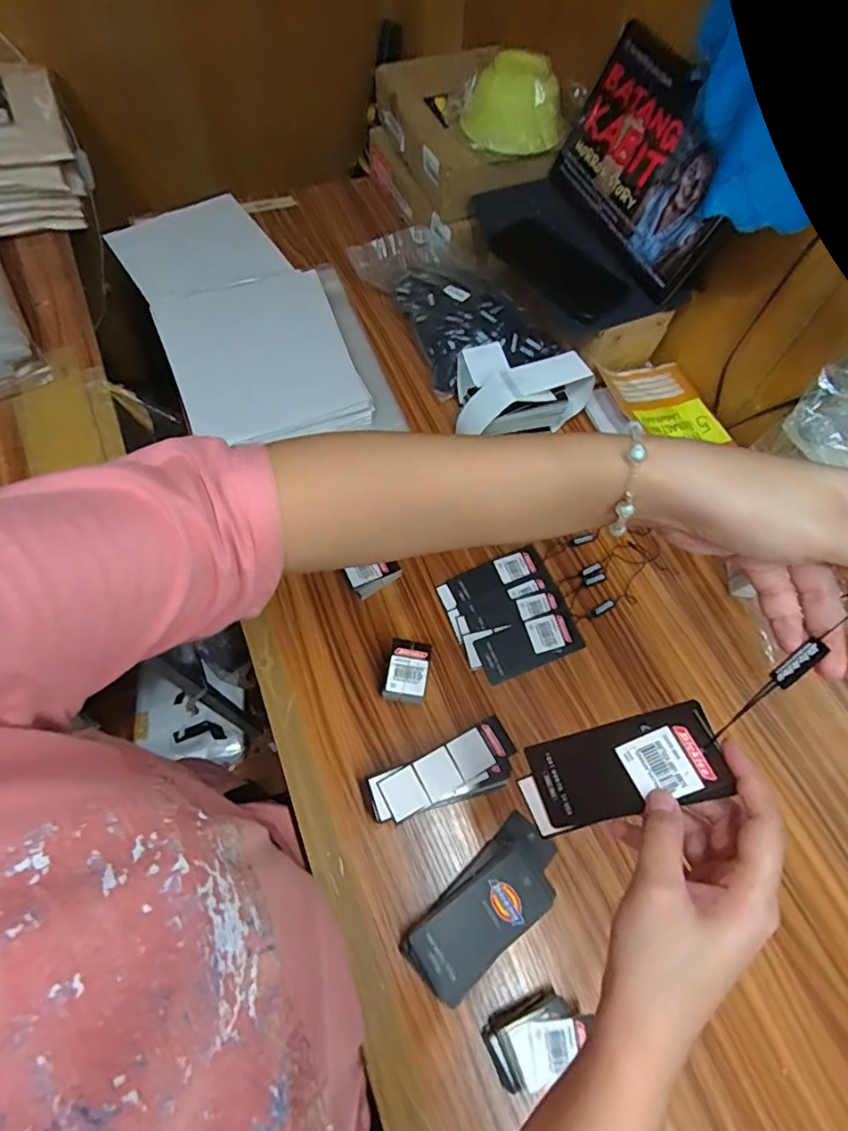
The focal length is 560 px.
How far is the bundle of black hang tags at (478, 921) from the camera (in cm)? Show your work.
Endpoints: (549, 839), (421, 979)
Physical size ≈ 15.4 cm
Size in the image = √((549 − 421)² + (979 − 839)²) = 190 px
Depth = focal length × physical size / size in the image = 560 × 15.4 / 190 = 45.4 cm
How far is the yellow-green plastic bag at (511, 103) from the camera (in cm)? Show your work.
Endpoints: (511, 49), (511, 158)
Physical size ≈ 13.6 cm
Size in the image = 158 − 49 = 109 px
Depth = focal length × physical size / size in the image = 560 × 13.6 / 109 = 69.9 cm
